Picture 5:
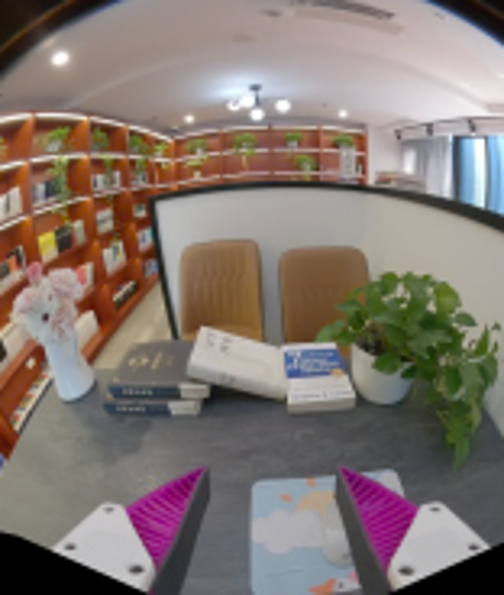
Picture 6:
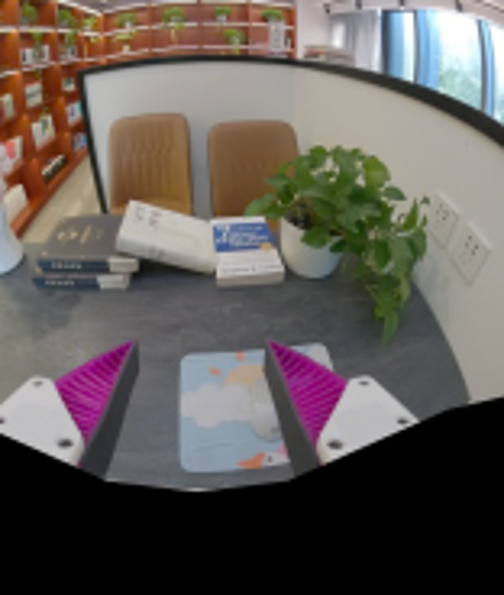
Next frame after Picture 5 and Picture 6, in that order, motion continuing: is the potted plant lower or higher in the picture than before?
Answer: higher
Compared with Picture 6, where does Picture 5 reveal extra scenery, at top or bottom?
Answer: top
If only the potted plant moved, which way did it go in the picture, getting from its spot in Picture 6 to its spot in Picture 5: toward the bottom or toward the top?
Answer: toward the bottom
